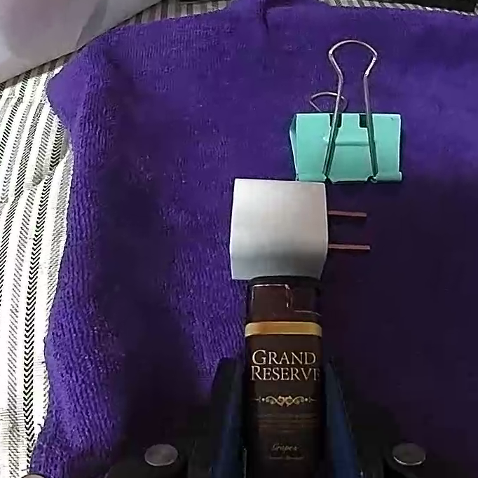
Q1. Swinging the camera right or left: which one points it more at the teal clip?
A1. right

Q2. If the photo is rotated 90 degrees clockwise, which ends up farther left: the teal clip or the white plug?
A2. the white plug

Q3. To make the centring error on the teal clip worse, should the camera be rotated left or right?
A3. left

